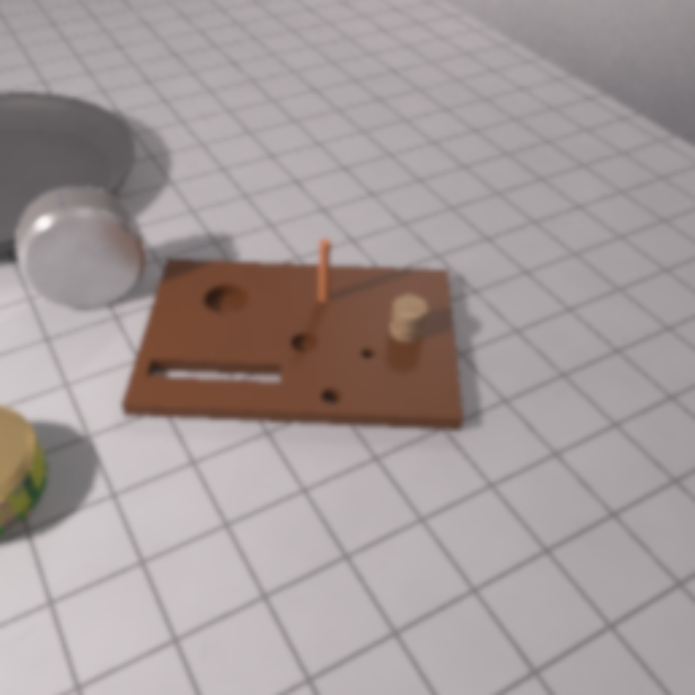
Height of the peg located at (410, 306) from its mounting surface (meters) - 0.022 metres
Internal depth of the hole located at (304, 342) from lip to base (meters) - 0.008 metres
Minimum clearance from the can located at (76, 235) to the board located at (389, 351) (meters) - 0.014 metres
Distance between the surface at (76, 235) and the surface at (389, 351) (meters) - 0.225 metres
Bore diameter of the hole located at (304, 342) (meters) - 0.019 metres
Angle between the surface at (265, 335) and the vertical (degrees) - 90 deg
